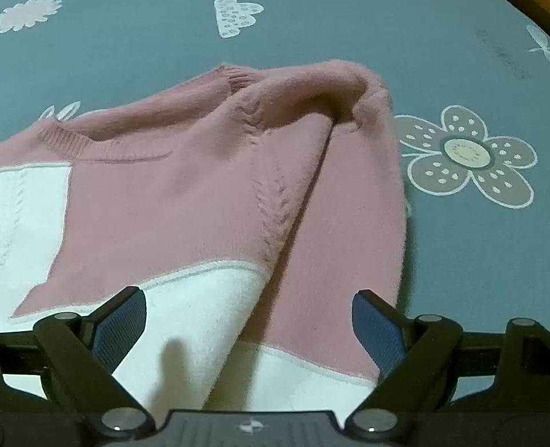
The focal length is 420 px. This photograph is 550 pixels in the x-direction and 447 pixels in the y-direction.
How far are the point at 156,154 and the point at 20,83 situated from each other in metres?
0.267

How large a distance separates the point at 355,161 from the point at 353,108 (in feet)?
0.145

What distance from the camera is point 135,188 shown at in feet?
1.115

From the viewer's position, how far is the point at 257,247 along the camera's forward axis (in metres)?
0.231

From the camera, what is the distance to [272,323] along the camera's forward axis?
0.234 metres

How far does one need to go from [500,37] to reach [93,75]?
585mm

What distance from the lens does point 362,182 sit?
11.63 inches

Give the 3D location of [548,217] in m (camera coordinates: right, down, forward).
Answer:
(0.254, -0.002, 0.337)

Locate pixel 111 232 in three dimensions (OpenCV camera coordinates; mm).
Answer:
(-125, 8, 310)

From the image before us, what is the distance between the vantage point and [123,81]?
44.7 cm

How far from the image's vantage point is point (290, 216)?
0.264 m

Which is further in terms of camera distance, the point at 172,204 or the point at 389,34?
the point at 389,34

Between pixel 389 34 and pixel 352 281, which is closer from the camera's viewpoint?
pixel 352 281

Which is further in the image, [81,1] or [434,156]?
[81,1]

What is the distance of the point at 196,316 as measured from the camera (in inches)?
7.69

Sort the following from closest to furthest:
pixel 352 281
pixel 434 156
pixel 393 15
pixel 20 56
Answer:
pixel 352 281, pixel 434 156, pixel 20 56, pixel 393 15

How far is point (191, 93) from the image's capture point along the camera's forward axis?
380 mm

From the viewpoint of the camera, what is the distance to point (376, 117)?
0.974ft

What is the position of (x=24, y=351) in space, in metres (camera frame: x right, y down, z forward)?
(-0.054, 0.029, 0.079)

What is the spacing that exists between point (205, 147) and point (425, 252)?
199 millimetres

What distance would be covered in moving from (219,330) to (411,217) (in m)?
0.206

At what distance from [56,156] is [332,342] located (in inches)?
11.82

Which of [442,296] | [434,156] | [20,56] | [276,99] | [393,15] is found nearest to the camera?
[442,296]
